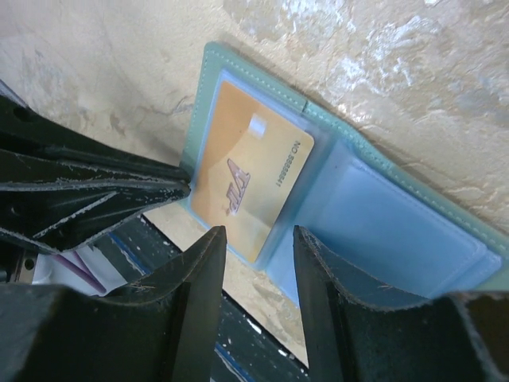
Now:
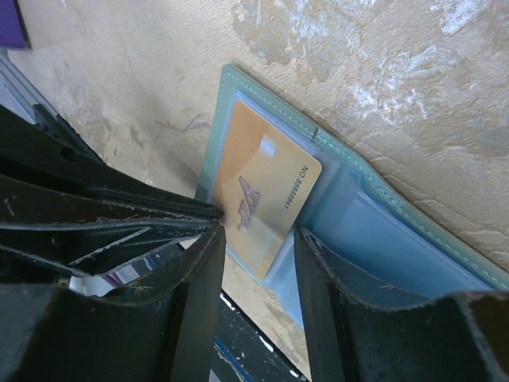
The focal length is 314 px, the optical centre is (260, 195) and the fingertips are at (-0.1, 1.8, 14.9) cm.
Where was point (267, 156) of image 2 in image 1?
[257, 135]
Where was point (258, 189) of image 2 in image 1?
[248, 170]
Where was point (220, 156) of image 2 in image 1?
[206, 139]
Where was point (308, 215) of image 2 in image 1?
[303, 187]
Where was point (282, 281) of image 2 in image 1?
[273, 258]
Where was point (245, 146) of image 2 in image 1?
[233, 126]
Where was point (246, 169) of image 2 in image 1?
[234, 151]
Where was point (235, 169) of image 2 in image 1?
[223, 151]
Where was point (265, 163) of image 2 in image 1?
[254, 143]
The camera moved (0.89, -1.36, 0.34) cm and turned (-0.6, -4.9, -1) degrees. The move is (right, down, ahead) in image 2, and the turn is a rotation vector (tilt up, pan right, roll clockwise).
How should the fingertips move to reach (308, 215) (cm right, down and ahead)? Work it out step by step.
Same point in image 1: (303, 187)
Lens distortion: small
Without the rotation = (303, 187) rotated by (0.6, 4.9, 1) degrees = (331, 185)
Parallax in y = 185 - 215 = -30 px
Pixels from centre = 185 - 195 = -10 px
Depth = (focal length × move down - pixels from centre × move ahead) / parallax = (314 × (-1.36) - (-10) × 0.34) / (-30) = (-427.04 - (-3.4)) / (-30) = -423.64 / (-30) = 14.1 cm
Right of the camera = (x - centre x) × depth / focal length = (308 - 260) × 14.1 / 314 = 2.2 cm
Down from the camera = (y - centre y) × depth / focal length = (215 - 195) × 14.1 / 314 = 0.9 cm
From the fingertips = (right, down, depth) - fingertips = (2.2, 0.9, 14.1) - (-0.1, 1.8, 14.9) = (2.3, -0.9, -0.8) cm
Would the fingertips close on that exact spot? maybe
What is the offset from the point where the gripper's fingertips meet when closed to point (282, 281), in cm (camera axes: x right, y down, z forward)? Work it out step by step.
Same point in image 1: (273, 258)
Lens distortion: small
Without the rotation = (273, 258) rotated by (0.6, 4.9, 1) degrees = (299, 255)
Parallax in y = 255 - 281 = -26 px
Pixels from centre = 255 - 195 = 60 px
Depth = (focal length × move down - pixels from centre × move ahead) / parallax = (314 × (-1.36) - 60 × 0.34) / (-26) = (-427.04 - 20.4) / (-26) = -447.44 / (-26) = 17.2 cm
Right of the camera = (x - centre x) × depth / focal length = (282 - 260) × 17.2 / 314 = 1.2 cm
Down from the camera = (y - centre y) × depth / focal length = (281 - 195) × 17.2 / 314 = 4.7 cm
From the fingertips = (right, down, depth) - fingertips = (1.2, 4.7, 17.2) - (-0.1, 1.8, 14.9) = (1.3, 2.9, 2.3) cm
Would the fingertips close on that exact spot? no
